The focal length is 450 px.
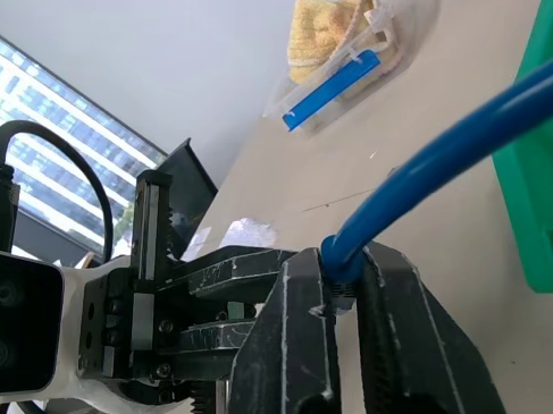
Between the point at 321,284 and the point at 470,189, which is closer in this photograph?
the point at 321,284

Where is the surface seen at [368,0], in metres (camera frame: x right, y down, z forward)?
(0.096, -0.216, 0.464)

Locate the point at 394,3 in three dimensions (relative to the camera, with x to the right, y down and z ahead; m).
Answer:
(0.128, -0.221, 0.481)

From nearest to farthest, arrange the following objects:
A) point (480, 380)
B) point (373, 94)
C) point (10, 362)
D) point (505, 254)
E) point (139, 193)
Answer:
1. point (480, 380)
2. point (10, 362)
3. point (139, 193)
4. point (505, 254)
5. point (373, 94)

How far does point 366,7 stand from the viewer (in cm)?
46.8

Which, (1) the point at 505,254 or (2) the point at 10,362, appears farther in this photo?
(1) the point at 505,254

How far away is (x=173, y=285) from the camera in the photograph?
16.4 centimetres

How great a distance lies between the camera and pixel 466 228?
26.3 centimetres

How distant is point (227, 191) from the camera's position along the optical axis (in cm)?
69.2

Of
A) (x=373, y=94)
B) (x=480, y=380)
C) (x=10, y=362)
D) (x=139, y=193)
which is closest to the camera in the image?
(x=480, y=380)

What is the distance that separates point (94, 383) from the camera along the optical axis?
0.17 m

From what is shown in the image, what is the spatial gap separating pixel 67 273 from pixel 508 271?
0.20 metres

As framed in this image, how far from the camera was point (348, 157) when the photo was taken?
44.5cm

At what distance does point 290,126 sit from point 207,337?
17.37 inches

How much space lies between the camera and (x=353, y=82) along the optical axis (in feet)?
1.61

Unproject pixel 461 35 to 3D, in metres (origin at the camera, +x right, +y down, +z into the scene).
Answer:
(0.169, -0.157, 0.402)

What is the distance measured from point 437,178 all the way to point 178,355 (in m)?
0.12

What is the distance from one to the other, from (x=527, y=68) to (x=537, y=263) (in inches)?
3.23

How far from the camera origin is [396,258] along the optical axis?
0.274 ft

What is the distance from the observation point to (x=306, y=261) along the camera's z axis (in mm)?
83

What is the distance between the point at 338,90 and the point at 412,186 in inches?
18.04

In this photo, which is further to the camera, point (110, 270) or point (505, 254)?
point (505, 254)

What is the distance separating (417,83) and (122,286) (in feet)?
1.14
